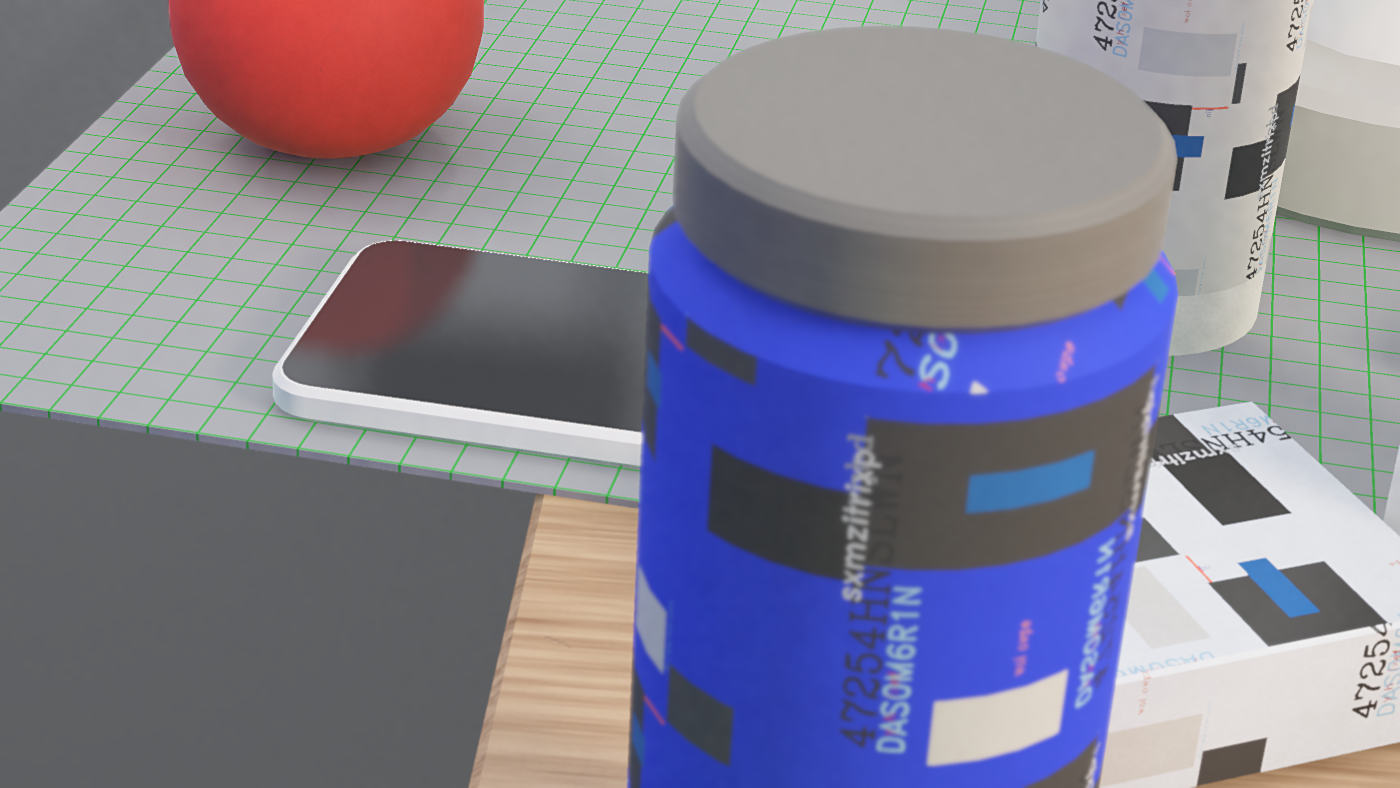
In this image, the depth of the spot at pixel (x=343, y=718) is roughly 66.1 inches.
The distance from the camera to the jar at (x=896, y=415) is 11.4 inches.
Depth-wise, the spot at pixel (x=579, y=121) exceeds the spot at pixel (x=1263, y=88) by 4.8 inches.
